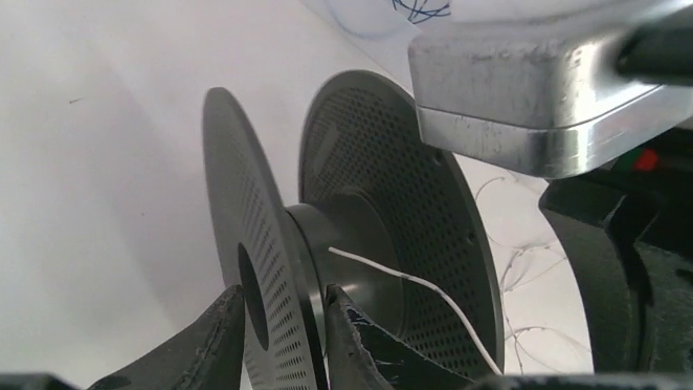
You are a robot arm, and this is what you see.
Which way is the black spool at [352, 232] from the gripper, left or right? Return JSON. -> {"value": "right"}
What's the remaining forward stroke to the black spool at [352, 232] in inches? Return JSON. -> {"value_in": 1.7}
